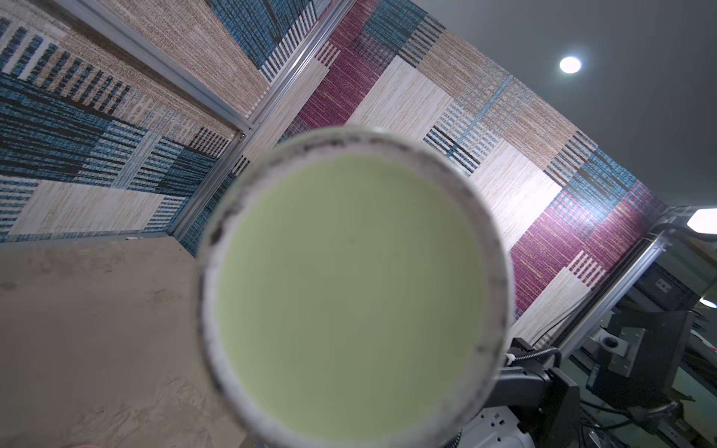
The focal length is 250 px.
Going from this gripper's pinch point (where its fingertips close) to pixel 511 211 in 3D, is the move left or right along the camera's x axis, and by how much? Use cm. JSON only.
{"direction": "right", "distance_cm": 45.4}

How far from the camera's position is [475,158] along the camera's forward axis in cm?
68.2

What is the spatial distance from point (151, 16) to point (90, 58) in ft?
0.36

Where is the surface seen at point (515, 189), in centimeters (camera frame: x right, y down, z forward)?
(46.1, -6.6, 67.3)

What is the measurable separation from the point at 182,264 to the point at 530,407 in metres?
0.78

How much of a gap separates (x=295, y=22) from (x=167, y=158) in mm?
456

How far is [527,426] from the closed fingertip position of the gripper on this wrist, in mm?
435

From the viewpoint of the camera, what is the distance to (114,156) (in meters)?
0.50

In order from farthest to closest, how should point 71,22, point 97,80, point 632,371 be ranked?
point 632,371 > point 97,80 > point 71,22

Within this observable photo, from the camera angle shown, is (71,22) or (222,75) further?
(222,75)

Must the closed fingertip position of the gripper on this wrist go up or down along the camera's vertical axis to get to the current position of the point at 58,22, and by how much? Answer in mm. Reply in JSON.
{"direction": "up", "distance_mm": 288}

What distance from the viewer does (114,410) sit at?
1.124ft

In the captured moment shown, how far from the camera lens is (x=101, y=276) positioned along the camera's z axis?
0.48 meters

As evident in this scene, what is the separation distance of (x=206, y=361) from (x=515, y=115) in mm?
828

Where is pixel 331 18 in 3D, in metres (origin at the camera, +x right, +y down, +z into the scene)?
(-0.034, -0.530, 0.718)

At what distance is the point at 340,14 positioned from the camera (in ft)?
2.37

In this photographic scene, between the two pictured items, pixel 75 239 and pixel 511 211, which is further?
pixel 511 211

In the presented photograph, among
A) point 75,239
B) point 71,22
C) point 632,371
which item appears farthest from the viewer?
point 632,371

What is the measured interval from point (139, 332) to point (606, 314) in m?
1.05

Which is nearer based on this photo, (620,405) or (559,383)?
(559,383)

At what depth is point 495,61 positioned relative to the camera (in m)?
0.67

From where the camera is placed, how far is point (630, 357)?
590 millimetres

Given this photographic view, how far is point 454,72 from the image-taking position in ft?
2.25

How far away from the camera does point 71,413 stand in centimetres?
31.1

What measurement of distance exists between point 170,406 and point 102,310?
0.645ft

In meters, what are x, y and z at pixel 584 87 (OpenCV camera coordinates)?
(0.621, -0.311, 0.646)

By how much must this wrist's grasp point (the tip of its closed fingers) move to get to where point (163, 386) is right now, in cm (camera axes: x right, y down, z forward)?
(-29.2, 20.9, 31.3)
